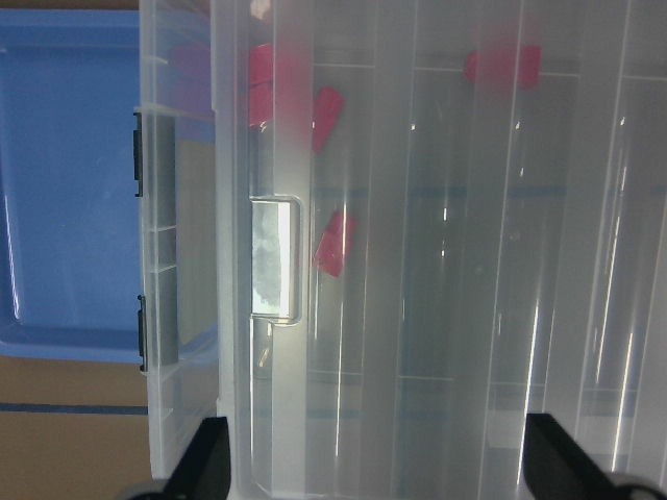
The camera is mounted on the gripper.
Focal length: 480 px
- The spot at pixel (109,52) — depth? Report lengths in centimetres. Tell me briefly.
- Approximately 45.4 cm.
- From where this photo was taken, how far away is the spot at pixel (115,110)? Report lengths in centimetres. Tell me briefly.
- Looks like 46.5 cm.
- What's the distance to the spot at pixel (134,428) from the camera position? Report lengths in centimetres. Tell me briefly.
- About 52.7 cm from the camera.
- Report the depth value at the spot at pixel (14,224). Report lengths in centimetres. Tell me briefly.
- 49.0 cm, roughly.
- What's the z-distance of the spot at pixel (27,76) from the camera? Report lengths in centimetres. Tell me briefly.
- Somewhere near 46.4 cm.
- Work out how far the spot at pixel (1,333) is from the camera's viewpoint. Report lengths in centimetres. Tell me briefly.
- 49.5 cm from the camera.
